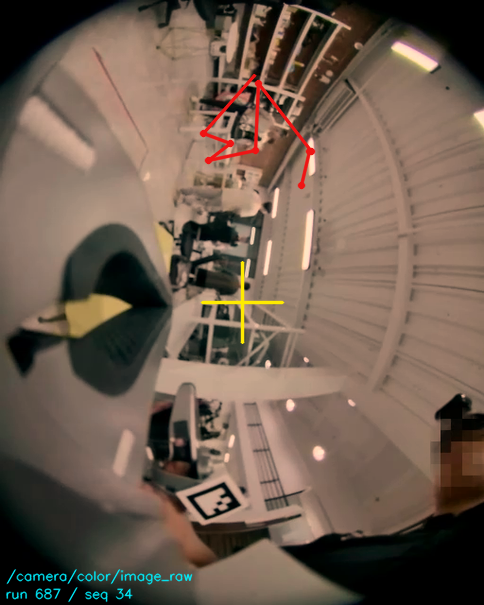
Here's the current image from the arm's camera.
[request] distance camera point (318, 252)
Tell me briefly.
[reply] Point (318, 252) sits about 2.14 meters away.
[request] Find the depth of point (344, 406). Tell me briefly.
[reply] Depth: 1.52 meters.
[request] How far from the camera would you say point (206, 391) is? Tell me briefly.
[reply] 1.16 meters, roughly.
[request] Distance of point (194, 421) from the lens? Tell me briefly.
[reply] I'd estimate 0.15 meters.
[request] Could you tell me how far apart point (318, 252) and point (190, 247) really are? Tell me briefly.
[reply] Approximately 2.10 meters.
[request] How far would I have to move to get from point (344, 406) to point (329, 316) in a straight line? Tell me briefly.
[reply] 1.43 meters or so.
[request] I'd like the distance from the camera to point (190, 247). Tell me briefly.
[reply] Its depth is about 2.09 meters.
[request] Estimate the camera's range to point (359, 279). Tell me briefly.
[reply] Maybe 1.64 meters.
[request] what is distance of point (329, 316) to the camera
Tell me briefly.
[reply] Estimated at 2.20 meters.
